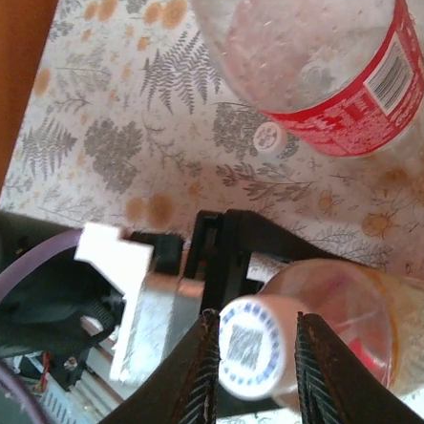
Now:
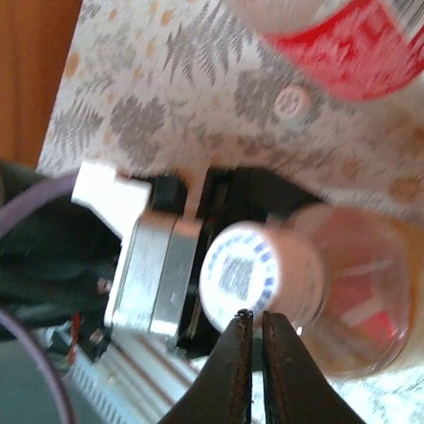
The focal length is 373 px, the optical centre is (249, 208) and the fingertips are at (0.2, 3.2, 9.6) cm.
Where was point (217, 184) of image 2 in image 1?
[207, 228]
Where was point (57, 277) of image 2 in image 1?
[47, 320]
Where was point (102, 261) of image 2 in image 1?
[92, 300]
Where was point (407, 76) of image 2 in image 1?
[383, 140]
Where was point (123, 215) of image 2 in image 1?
[126, 274]
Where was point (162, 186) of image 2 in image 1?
[164, 246]
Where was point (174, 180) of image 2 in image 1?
[174, 238]
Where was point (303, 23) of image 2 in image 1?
[296, 106]
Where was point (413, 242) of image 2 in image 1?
[392, 292]
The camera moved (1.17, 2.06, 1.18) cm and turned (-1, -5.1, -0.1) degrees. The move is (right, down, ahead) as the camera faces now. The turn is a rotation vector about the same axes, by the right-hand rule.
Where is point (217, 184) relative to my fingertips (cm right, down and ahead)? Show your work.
Same point in image 1: (207, 228)
Lens distortion: small
Without the rotation = (207, 228) rotated by (1, 5.1, 0.1) degrees = (240, 221)
Parallax in y = 221 − 184 = 37 px
Pixels from centre = 221 − 208 = 13 px
Depth = (focal length × move down − pixels from centre × move ahead) ÷ parallax = (373 × 2.06 − 13 × 1.18) ÷ 37 = (768.38 − 15.34) ÷ 37 = 753.04 ÷ 37 = 20.4 cm
Right of the camera = (x − centre x) × depth ÷ focal length = (217 − 249) × 20.4 ÷ 373 = -1.8 cm
Down from the camera = (y − centre y) × depth ÷ focal length = (184 − 208) × 20.4 ÷ 373 = -1.3 cm
From the fingertips = (right, down, depth) − fingertips = (-1.8, -1.3, 20.4) − (0.2, 3.2, 9.6) = (-2.0, -4.5, 10.8) cm
Is that point where the fingertips would close? no
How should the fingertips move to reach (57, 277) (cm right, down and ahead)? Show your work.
Same point in image 1: (47, 320)
Lens distortion: small
Without the rotation = (47, 320) rotated by (1, 5.1, 0.1) degrees = (89, 308)
Parallax in x = 89 − 57 = 32 px
Pixels from centre = 89 − 249 = -160 px
Depth = (focal length × move right − pixels from centre × move ahead) ÷ parallax = (373 × 1.17 − (-160) × 1.18) ÷ 32 = (436.41 − (-188.8)) ÷ 32 = 625.21 ÷ 32 = 19.5 cm
Right of the camera = (x − centre x) × depth ÷ focal length = (57 − 249) × 19.5 ÷ 373 = -10.0 cm
Down from the camera = (y − centre y) × depth ÷ focal length = (277 − 208) × 19.5 ÷ 373 = 3.6 cm
From the fingertips = (right, down, depth) − fingertips = (-10.0, 3.6, 19.5) − (0.2, 3.2, 9.6) = (-10.2, 0.4, 9.9) cm
Is that point where the fingertips would close? no
